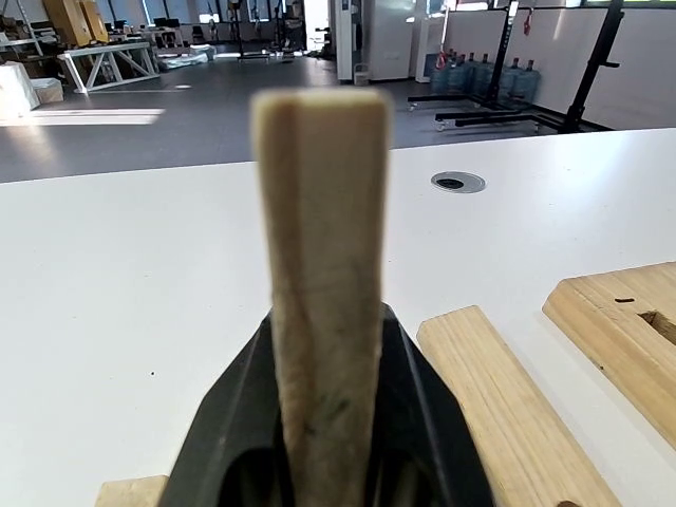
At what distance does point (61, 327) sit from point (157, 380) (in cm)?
7.3

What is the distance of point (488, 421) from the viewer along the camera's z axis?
11.2cm

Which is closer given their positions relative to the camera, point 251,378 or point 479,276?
point 251,378

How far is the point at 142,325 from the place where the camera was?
173 mm

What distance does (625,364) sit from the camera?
13.9 centimetres

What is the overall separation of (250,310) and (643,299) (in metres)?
0.199

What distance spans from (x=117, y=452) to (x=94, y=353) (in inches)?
2.31

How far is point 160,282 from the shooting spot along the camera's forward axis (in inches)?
7.86

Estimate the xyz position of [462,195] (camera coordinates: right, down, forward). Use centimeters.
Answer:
(10.9, -7.1, 28.2)

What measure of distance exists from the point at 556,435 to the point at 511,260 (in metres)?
0.131

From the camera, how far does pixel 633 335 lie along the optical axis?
138mm

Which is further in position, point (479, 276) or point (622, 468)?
point (479, 276)

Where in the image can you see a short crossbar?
[322, 264]

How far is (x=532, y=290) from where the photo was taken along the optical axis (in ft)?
0.624

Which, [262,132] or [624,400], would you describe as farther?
[624,400]

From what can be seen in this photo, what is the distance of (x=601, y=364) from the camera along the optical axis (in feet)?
0.488

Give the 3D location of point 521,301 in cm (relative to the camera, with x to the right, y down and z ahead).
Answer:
(10.5, 1.4, 18.4)

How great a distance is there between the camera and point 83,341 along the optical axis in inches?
6.54
